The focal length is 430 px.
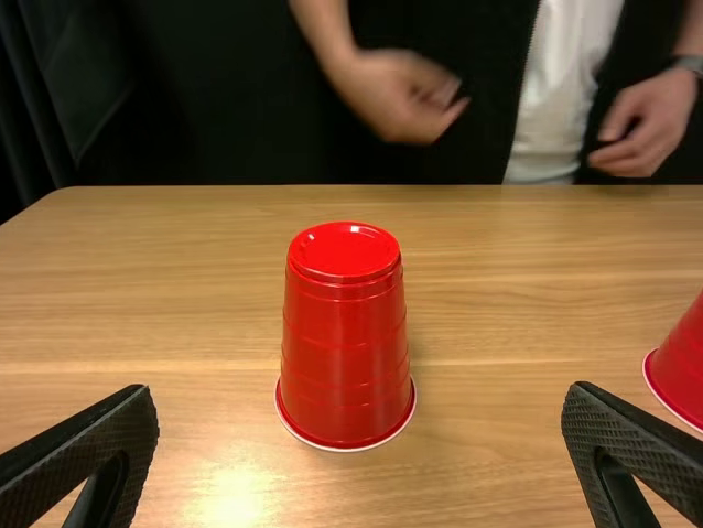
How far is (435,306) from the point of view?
376 mm

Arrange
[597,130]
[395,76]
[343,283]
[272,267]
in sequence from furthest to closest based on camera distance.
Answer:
[597,130] → [395,76] → [272,267] → [343,283]

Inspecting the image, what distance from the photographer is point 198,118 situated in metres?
0.610

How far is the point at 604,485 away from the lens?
0.068 m

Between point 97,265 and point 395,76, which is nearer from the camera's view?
point 97,265

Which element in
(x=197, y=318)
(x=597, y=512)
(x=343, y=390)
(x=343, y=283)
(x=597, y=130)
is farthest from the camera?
(x=597, y=130)

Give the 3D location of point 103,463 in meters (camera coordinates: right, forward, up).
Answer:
(-0.038, 0.066, -0.031)

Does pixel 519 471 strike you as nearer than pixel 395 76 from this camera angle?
Yes

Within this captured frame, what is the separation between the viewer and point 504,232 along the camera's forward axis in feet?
1.626

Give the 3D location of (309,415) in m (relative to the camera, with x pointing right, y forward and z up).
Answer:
(-0.025, 0.251, -0.088)

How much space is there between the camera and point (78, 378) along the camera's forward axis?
0.995 feet

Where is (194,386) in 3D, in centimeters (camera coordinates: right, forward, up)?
(-10.9, 29.9, -8.5)

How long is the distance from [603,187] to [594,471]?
2.132ft

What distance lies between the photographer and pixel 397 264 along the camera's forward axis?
232 millimetres

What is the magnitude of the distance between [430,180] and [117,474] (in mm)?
620

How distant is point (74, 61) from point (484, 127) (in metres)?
0.569

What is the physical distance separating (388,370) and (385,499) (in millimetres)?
68

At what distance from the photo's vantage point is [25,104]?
1.965 feet

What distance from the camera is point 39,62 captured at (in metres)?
0.581

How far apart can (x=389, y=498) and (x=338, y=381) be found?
0.069 m

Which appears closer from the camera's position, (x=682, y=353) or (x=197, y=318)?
(x=682, y=353)

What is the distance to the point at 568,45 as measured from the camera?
0.554m

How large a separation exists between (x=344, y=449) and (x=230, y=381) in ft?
0.316
